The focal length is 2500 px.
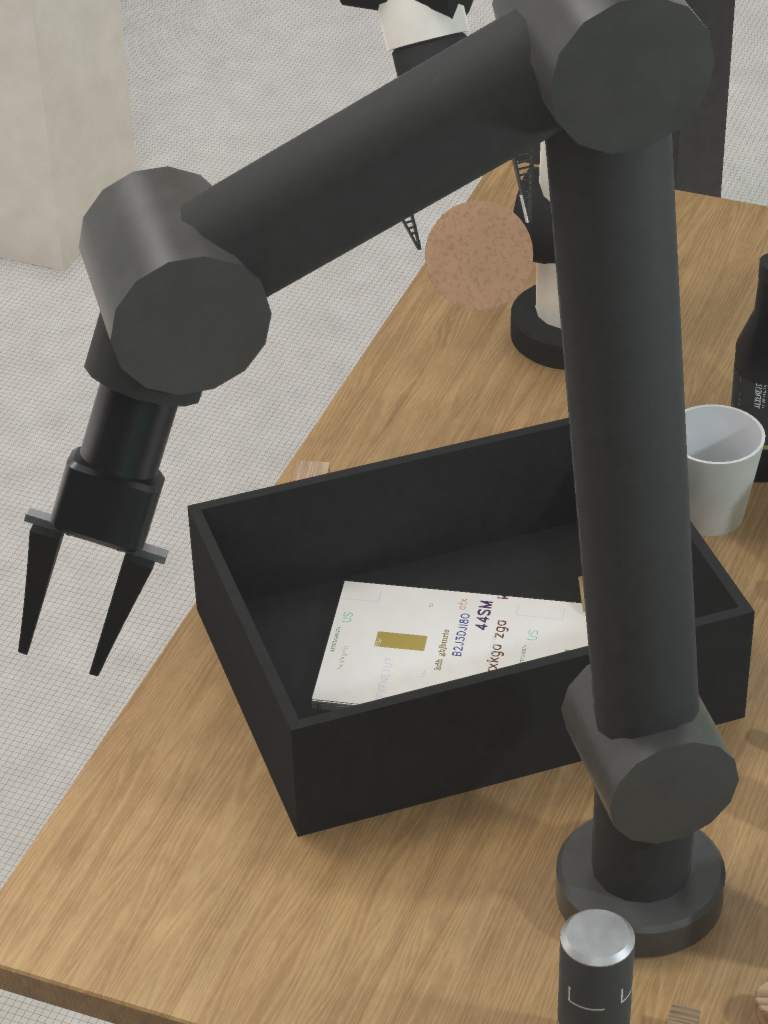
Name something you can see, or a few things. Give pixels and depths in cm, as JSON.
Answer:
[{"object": "cup", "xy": [721, 465], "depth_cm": 224.8}]

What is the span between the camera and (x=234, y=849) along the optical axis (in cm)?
202.2

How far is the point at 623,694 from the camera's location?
1786 mm

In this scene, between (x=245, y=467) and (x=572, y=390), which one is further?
(x=245, y=467)

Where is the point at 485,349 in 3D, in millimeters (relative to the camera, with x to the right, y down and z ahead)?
(104, -166, 2557)

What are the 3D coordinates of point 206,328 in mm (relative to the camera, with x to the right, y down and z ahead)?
(-109, -113, 1533)

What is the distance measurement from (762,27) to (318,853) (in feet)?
10.549

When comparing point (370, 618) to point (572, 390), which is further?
point (370, 618)

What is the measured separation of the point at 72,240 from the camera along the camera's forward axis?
4267 mm

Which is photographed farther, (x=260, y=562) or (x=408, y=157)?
(x=260, y=562)

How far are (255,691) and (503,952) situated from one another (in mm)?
307

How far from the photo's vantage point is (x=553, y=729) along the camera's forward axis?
2057 millimetres

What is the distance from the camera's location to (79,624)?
355.7 cm

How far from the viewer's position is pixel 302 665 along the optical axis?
2.187 m

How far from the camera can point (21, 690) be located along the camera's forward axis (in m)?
3.453

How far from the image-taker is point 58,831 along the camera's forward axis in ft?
6.700

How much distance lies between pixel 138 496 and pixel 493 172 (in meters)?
1.314

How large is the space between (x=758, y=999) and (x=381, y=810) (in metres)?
0.358
